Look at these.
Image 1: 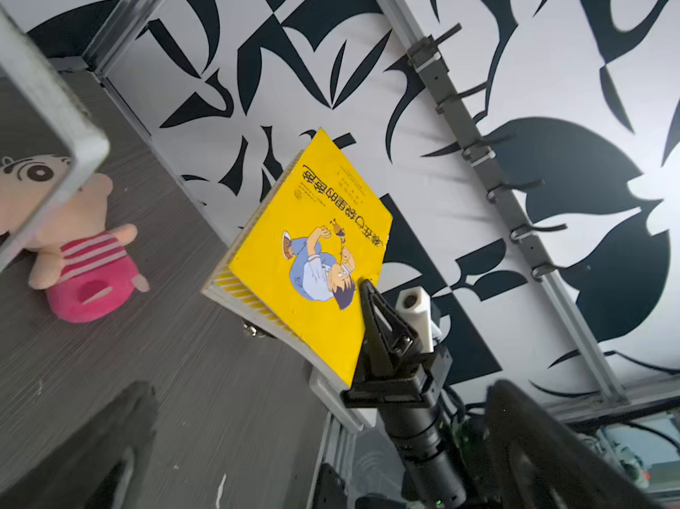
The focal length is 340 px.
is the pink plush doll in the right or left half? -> Left
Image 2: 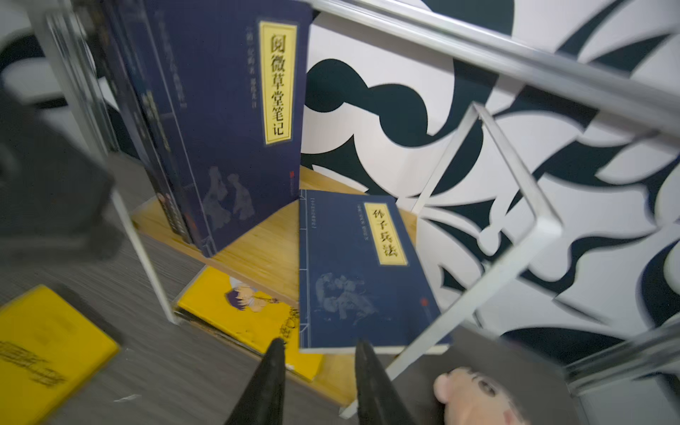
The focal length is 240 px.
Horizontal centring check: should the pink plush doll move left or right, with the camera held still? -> Left
